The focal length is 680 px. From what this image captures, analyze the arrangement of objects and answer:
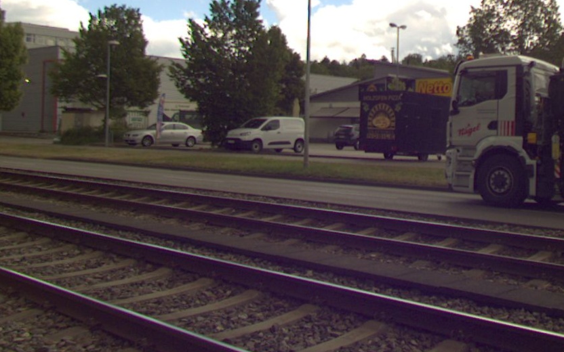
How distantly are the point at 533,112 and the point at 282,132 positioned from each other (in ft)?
73.2

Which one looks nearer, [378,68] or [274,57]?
[274,57]

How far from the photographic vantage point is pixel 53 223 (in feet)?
34.1

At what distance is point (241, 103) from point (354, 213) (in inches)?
957

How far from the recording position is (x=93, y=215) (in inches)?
419

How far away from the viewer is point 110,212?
37.0 ft

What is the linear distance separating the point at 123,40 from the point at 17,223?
36.9 metres

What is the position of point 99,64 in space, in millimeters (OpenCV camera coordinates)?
(-11244, -6833, 43601)

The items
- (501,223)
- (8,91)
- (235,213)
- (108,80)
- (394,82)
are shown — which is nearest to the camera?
(501,223)

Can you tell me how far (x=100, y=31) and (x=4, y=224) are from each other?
3819 cm

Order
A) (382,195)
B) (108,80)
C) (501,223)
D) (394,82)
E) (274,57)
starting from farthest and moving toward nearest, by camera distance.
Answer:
(394,82) → (108,80) → (274,57) → (382,195) → (501,223)

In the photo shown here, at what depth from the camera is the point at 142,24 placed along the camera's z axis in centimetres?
4594

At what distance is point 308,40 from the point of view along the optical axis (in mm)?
22431

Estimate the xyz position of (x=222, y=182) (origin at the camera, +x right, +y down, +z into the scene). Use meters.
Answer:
(-1.68, 0.15, 20.40)

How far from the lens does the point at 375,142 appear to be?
87.7 feet

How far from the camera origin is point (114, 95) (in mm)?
43702

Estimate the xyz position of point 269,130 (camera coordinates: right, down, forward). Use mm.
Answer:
(-570, -2209, 33499)

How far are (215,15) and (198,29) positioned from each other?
1.27 m

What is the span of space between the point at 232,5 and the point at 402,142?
14.4 m

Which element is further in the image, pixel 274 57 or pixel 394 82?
pixel 394 82

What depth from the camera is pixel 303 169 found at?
22412mm

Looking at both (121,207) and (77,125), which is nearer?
(121,207)

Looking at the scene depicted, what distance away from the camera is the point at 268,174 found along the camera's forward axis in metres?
23.0
